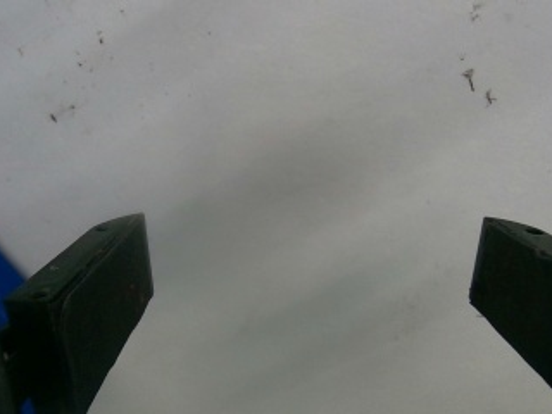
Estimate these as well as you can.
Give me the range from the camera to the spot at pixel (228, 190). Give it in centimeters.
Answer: 15.6 centimeters
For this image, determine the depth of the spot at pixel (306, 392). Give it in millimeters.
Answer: 198 millimeters
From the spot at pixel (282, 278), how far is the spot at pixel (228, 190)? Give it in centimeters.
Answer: 4.8 centimeters
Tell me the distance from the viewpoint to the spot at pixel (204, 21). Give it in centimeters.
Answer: 13.5 centimeters
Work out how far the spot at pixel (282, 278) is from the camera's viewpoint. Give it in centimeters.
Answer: 17.2 centimeters
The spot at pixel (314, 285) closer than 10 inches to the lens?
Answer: yes
